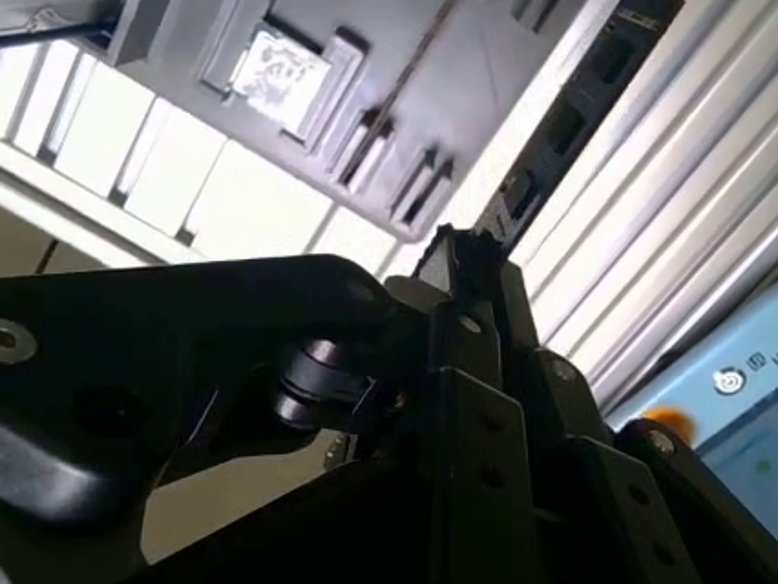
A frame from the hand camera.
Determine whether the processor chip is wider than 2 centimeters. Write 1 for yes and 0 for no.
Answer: 1
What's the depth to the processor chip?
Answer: 33.2 centimeters
